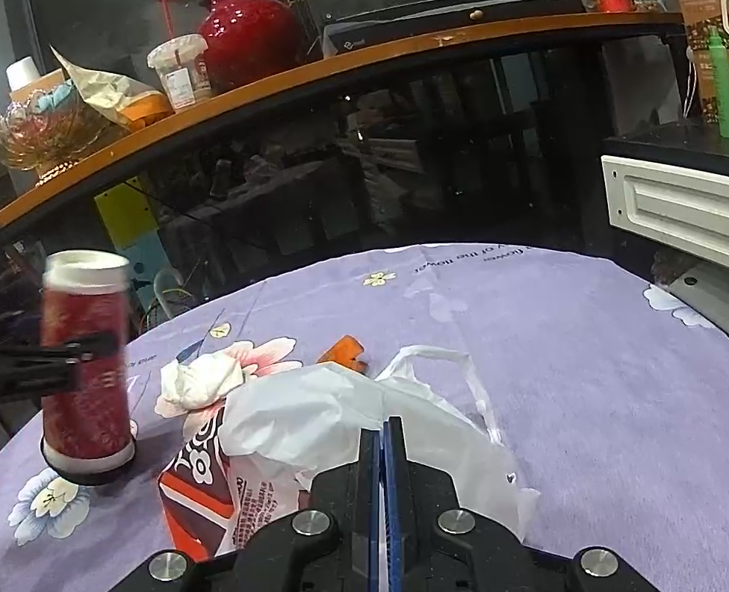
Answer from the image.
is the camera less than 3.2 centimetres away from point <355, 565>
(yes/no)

No

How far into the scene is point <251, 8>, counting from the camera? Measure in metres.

Point <251, 8> sits about 0.803 metres away.

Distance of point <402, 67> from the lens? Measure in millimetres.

It's about 701 millimetres away.

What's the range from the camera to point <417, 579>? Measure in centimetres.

About 6.5 centimetres from the camera.

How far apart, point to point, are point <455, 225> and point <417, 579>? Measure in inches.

approx 65.9 inches

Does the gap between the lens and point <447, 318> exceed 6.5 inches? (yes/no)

Yes

